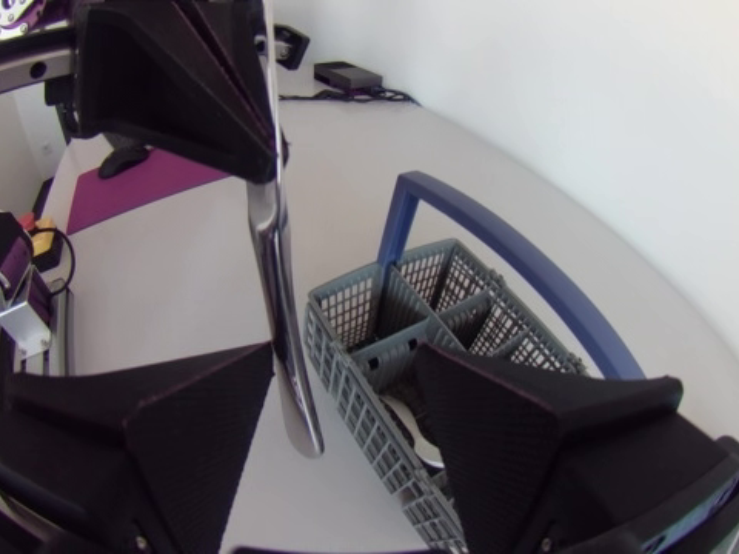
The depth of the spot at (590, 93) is 51 centimetres.
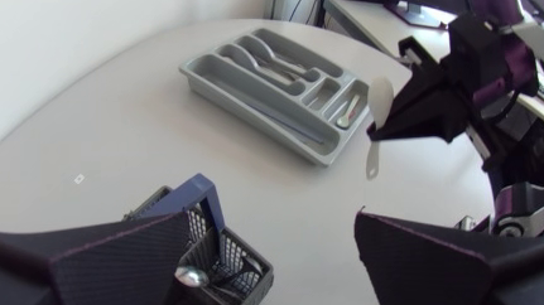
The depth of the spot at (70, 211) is 37 centimetres.
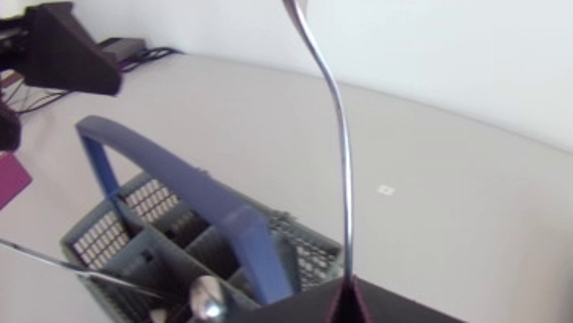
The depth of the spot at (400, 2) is 59 centimetres.
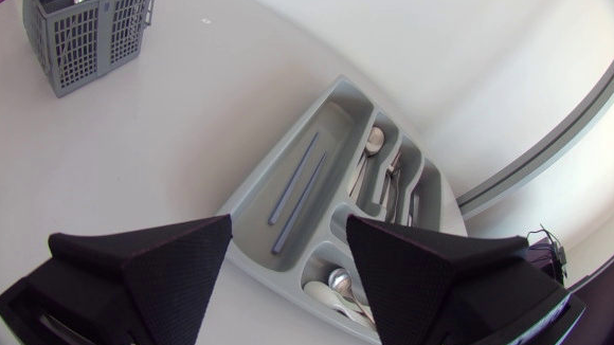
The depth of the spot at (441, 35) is 50 centimetres.
